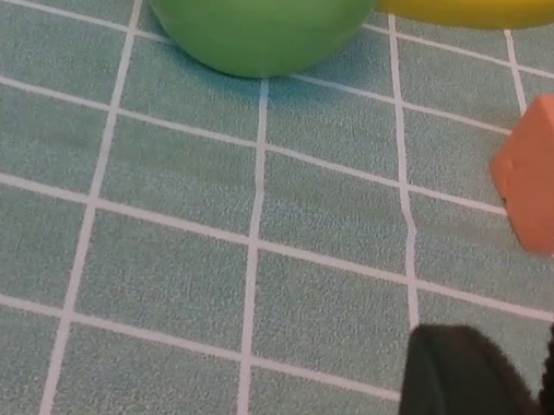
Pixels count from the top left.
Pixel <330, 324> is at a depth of 28.0 centimetres.
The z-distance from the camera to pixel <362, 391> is 27.0 centimetres.
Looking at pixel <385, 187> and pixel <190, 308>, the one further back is pixel <385, 187>.
